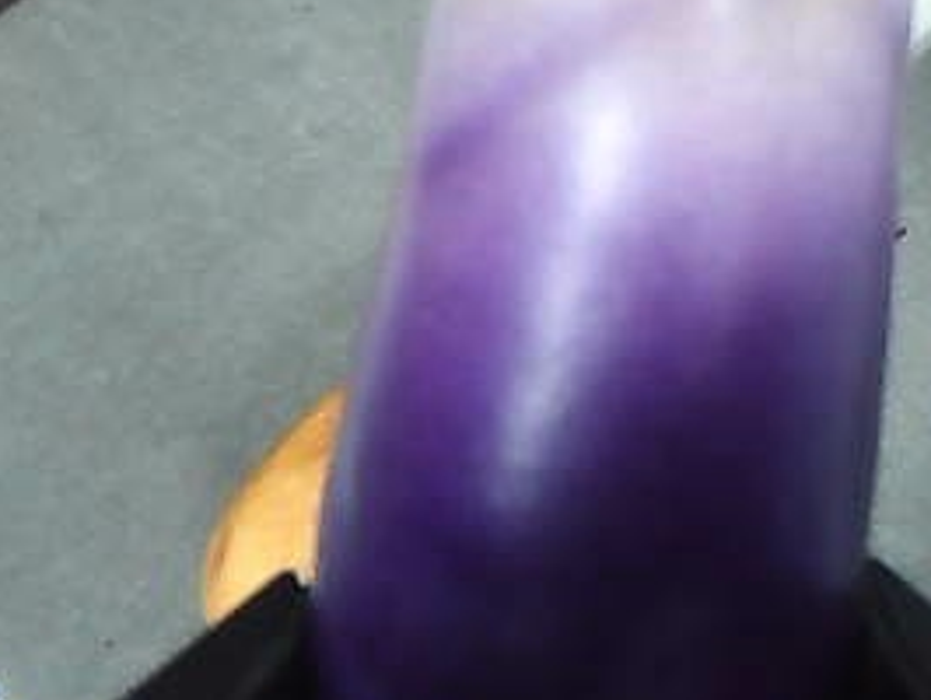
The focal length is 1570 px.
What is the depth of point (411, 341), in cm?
9.9
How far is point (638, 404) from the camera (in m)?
0.093
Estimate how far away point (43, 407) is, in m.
0.395
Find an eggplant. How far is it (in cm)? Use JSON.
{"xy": [607, 453], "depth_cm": 9.3}
